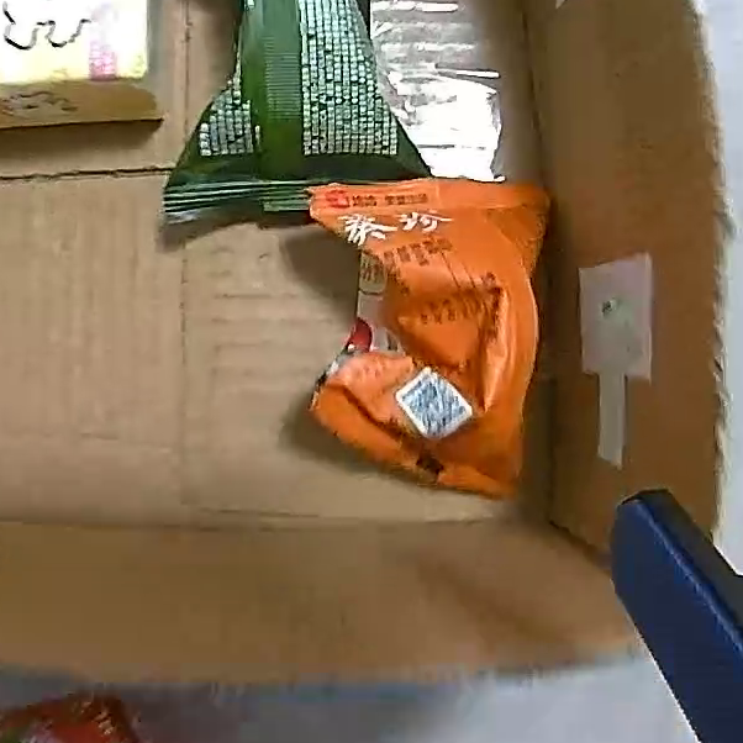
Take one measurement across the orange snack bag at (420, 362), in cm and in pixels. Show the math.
Physical span ≈ 8.7 cm
Opposite edges: (414, 478), (430, 178)
Span in pixels = √((430 - 414)² + (478 - 178)²) = 300 px
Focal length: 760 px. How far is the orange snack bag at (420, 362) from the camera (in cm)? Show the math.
Depth = focal length × physical span / span in pixels = 760 × 8.7 / 300 = 22.0 cm
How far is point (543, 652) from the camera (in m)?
0.127
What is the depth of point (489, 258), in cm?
19.9
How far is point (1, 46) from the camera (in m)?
0.209
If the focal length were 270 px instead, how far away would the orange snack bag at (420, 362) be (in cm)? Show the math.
Depth = focal length × physical span / span in pixels = 270 × 8.7 / 300 = 7.8 cm
